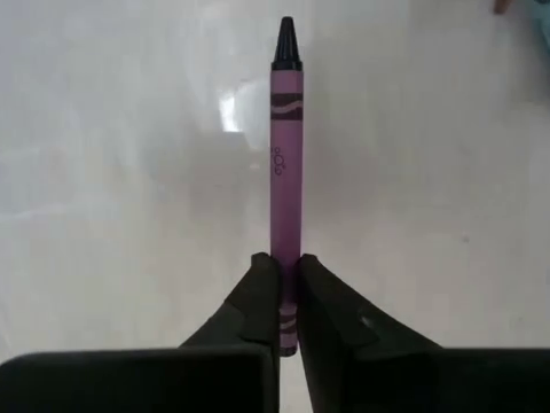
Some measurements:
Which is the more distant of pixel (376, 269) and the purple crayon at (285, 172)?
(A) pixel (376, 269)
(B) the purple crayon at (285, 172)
(A)
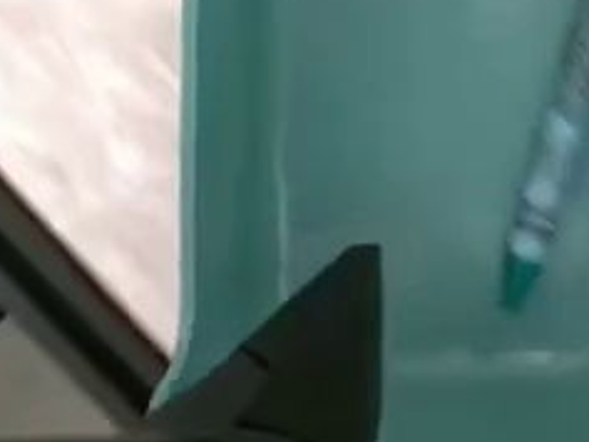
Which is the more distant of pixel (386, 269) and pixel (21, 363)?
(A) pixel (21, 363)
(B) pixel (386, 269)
(A)
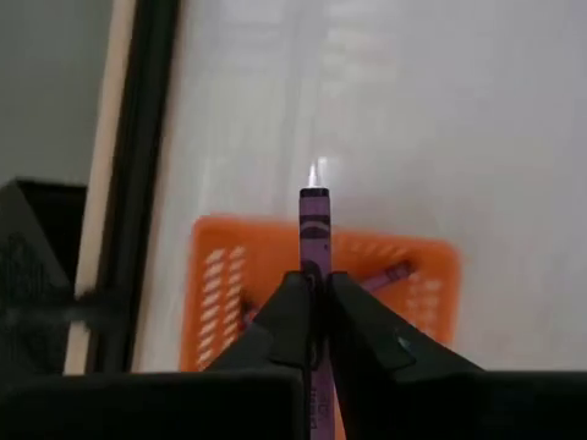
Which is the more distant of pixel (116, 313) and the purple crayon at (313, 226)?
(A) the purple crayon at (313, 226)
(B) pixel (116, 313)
(B)
